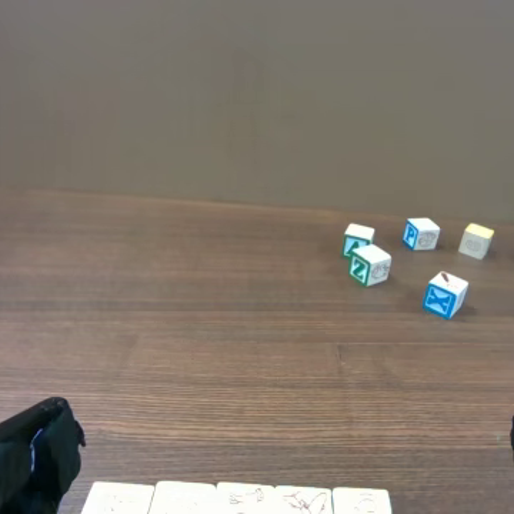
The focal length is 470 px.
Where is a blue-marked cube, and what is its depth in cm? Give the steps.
Position in the image: (447, 290)
Edge pixels: (439, 314), (452, 275)
Size in pixels = √((452 - 439)² + (314 - 275)²) = 41 px
Real size ≈ 4.0 cm
Distance from the camera = focal length · real size / size in pixels = 470 · 4.0 / 41 = 45.9 cm
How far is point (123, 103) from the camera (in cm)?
54.4
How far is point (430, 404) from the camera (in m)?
0.341
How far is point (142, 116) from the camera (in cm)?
55.3
